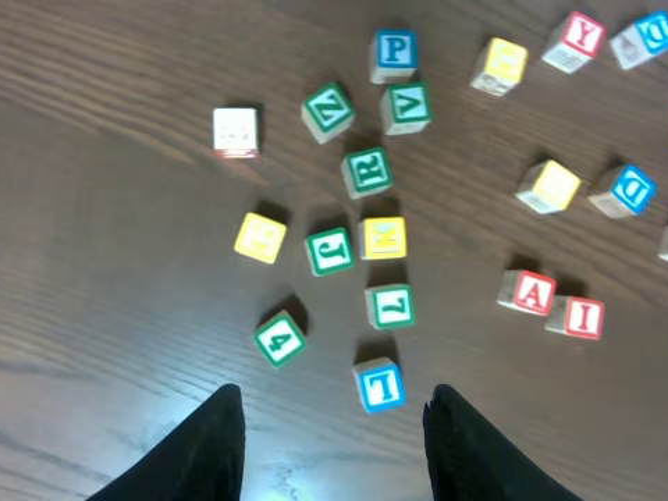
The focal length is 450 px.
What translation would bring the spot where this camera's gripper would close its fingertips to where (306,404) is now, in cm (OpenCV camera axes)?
(-2.0, 8.8, 26.3)

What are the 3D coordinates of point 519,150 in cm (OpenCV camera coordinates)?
(15.8, -8.5, 38.5)

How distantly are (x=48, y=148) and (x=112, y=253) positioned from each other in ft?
0.312

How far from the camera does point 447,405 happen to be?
0.273 ft

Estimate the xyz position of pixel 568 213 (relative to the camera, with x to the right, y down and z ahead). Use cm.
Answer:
(20.1, -3.2, 38.7)

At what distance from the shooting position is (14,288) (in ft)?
1.110

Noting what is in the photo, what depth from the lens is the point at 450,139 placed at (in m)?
0.379

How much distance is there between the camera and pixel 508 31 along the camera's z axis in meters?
0.388

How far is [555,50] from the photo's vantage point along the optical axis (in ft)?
1.218

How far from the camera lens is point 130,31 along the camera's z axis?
355 mm

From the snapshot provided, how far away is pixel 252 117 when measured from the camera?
33.1 centimetres

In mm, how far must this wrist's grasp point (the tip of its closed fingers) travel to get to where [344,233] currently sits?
245

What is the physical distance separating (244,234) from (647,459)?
39.1 centimetres

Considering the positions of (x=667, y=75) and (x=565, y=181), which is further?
(x=667, y=75)

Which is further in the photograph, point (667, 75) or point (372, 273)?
point (667, 75)

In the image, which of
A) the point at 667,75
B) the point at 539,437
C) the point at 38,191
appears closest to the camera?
the point at 38,191

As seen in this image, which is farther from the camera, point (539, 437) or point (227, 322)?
point (539, 437)

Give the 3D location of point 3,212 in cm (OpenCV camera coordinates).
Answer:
(-25.1, -2.9, 33.9)

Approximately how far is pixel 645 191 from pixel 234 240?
33.2 centimetres

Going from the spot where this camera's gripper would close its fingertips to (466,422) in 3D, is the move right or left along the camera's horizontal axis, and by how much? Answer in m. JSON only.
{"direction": "right", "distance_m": 0.024}

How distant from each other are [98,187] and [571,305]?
0.380 m

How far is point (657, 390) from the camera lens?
15.35 inches

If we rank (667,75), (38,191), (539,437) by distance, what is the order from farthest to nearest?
(667,75) > (539,437) > (38,191)

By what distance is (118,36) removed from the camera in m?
0.354

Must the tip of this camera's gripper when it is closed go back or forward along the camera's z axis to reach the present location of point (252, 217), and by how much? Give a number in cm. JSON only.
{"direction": "forward", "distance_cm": 23.3}

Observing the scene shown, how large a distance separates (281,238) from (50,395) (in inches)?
8.33

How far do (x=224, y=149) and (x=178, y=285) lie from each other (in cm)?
11.1
